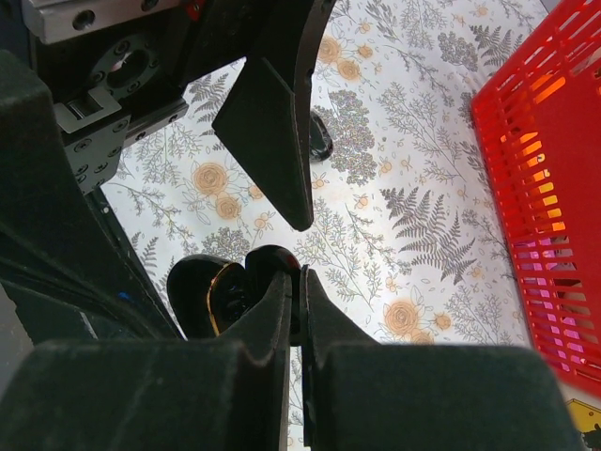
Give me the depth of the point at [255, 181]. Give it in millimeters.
205 mm
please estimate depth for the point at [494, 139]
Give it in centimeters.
47.9 cm
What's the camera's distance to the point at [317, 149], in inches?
17.6 in
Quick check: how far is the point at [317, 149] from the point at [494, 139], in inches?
9.3 in
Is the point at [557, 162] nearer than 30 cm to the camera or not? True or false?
False
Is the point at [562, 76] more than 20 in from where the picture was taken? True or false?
False
